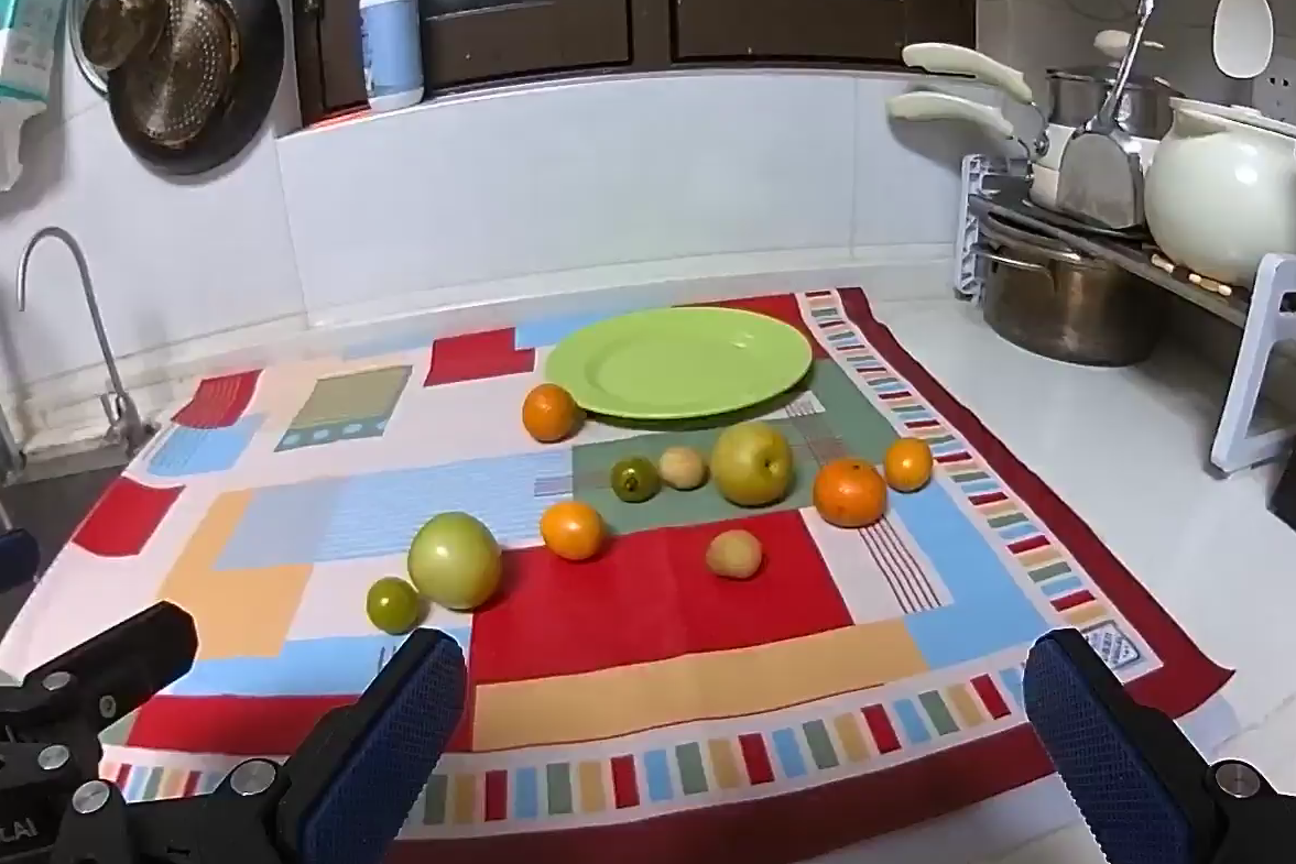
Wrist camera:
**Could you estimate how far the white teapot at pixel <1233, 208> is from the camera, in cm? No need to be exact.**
roughly 36 centimeters

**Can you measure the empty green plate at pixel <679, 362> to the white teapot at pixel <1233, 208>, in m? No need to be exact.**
roughly 0.46 meters

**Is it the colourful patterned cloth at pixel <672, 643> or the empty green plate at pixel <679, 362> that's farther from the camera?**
the empty green plate

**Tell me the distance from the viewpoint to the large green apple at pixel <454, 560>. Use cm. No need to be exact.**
roughly 31 centimeters

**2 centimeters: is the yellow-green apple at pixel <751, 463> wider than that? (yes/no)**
yes

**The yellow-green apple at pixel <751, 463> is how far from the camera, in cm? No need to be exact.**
roughly 38 centimeters

